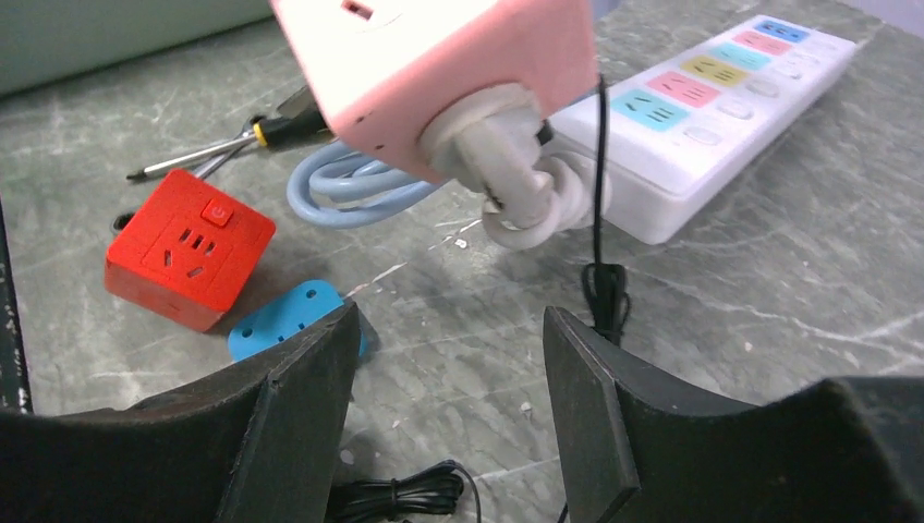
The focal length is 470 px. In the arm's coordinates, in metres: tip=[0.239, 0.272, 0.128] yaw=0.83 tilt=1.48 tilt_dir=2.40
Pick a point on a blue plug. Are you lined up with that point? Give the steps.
Blue plug: at (303, 305)
Going straight down, the gripper lands at: (469, 424)
Error right in the picture ≈ -0.093 m
Error up in the picture ≈ 0.062 m
Picture right, in the arm's axes = (cos(yaw), sin(yaw)) = (cos(0.83), sin(0.83)) = (0.675, 0.738)
Picture up, in the arm's axes = (-sin(yaw), cos(yaw)) = (-0.738, 0.675)
Move = error right × picture right + error up × picture up = -0.093 × (0.675, 0.738) + 0.062 × (-0.738, 0.675) = (-0.109, -0.027) m
New position = tip + move = (0.239, 0.272) + (-0.109, -0.027) = (0.130, 0.245) m
Distance to move = √((-0.109)² + (-0.027)²) = 0.112 m
Lined up (within 0.02 m)? 0.112 ≥ 0.02, so no
